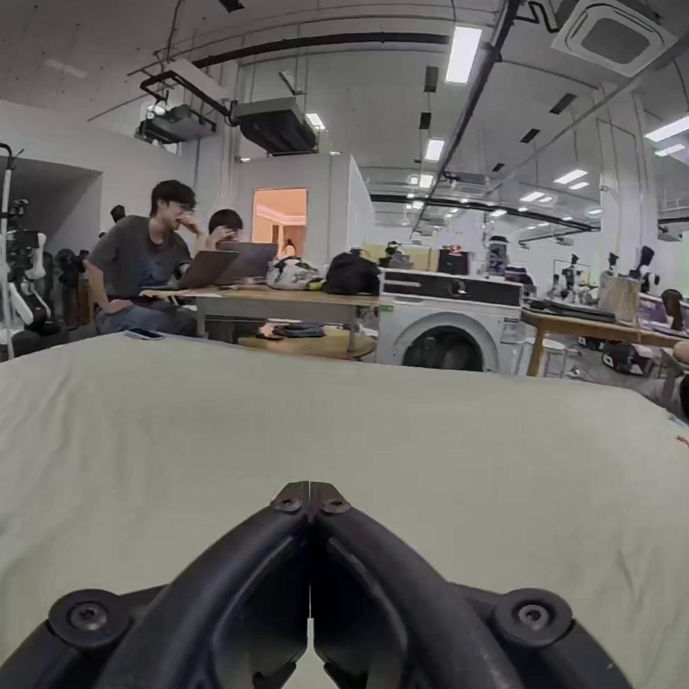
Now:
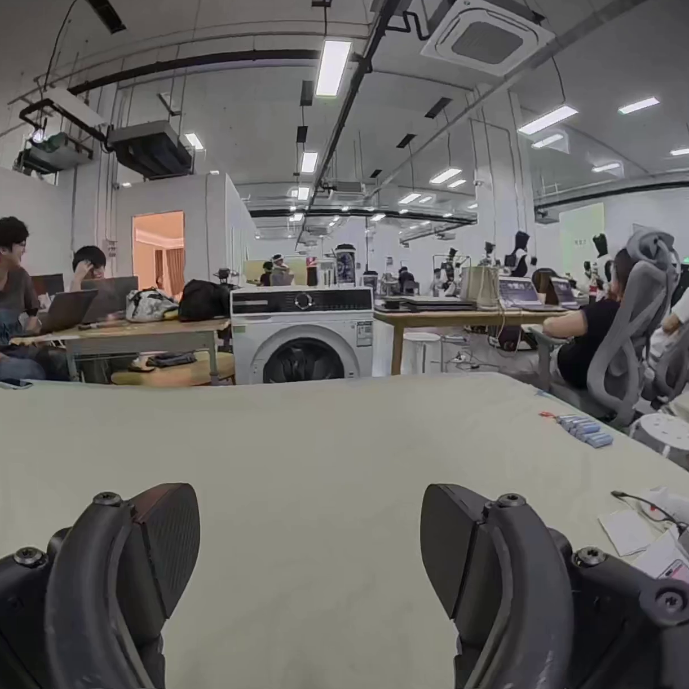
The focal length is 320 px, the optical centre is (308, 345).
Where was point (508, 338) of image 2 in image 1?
[621, 359]
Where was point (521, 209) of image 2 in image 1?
[644, 221]
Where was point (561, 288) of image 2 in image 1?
[687, 313]
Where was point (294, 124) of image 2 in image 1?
[418, 110]
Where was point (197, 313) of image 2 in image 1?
[344, 286]
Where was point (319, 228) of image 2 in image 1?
[436, 219]
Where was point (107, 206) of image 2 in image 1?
[229, 178]
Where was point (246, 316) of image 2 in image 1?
[396, 296]
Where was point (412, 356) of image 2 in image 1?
[543, 362]
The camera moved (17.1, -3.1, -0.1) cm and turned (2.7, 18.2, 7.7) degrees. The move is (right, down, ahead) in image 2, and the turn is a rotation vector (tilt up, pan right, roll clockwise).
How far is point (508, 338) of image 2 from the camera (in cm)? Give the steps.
In image 1: (621, 359)
Lens distortion: too large to triangulate
Estimated depth ≈ 352.9 cm
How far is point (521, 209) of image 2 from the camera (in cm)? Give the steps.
In image 1: (644, 221)
Lens distortion: too large to triangulate
Estimated depth ≈ 519.8 cm
